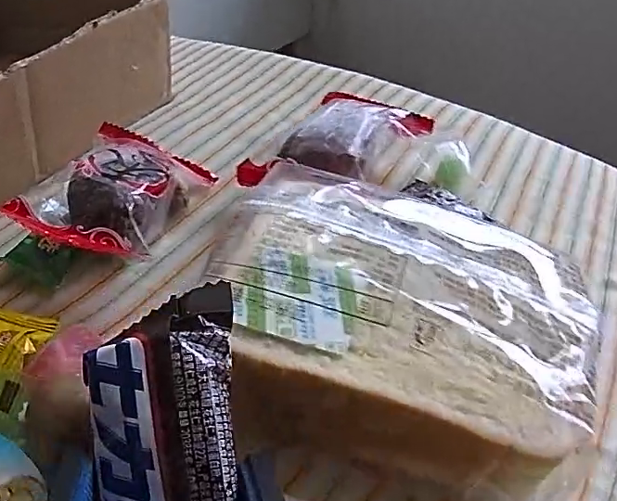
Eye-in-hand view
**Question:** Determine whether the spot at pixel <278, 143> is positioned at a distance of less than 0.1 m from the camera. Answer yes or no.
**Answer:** No

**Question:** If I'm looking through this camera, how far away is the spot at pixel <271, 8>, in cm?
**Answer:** 66.3 cm

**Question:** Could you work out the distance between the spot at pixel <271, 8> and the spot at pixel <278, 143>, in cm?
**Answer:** 47.4 cm

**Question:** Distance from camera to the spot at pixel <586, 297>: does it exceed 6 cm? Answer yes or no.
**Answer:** Yes

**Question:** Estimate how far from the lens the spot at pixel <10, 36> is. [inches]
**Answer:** 12.8 in

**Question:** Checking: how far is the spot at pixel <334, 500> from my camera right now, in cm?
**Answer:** 12.9 cm

